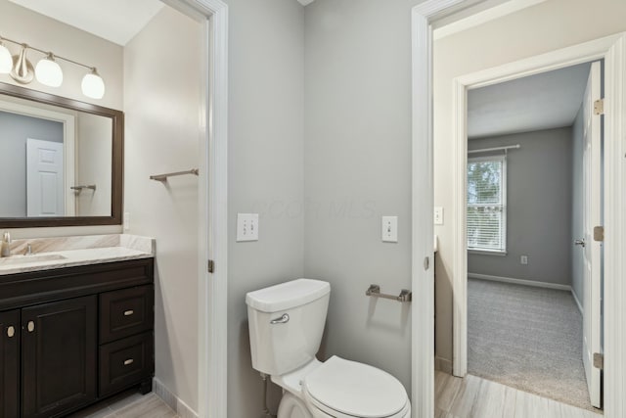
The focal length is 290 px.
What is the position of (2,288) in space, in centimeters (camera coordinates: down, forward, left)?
(38, 142, 150)

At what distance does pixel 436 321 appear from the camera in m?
2.28

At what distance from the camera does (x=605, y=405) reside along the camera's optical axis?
161 centimetres

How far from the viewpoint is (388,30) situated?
55.7 inches

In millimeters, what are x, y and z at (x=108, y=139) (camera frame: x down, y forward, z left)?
(-543, 2305, 1602)

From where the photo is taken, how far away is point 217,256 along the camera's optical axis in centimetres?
128

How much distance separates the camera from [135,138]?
2.22 meters

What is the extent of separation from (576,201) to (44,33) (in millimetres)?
5711

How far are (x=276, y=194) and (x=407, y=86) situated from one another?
82 cm

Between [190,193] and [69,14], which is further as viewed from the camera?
[69,14]

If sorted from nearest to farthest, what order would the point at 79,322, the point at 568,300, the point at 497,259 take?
1. the point at 79,322
2. the point at 568,300
3. the point at 497,259

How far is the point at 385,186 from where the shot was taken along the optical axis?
1420 millimetres

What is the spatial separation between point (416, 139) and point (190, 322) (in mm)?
1551

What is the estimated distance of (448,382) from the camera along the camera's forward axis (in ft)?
6.77

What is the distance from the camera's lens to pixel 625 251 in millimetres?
1540

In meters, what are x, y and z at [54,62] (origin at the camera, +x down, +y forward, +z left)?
(-1.01, 2.02, 1.78)

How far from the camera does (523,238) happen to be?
472 cm

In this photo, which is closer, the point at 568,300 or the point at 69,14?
the point at 69,14

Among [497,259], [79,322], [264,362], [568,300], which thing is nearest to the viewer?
[264,362]

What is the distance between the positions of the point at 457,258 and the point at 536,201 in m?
3.46

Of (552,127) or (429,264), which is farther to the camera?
(552,127)

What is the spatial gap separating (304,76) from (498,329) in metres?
3.01

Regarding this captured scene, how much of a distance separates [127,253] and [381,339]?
5.68 ft
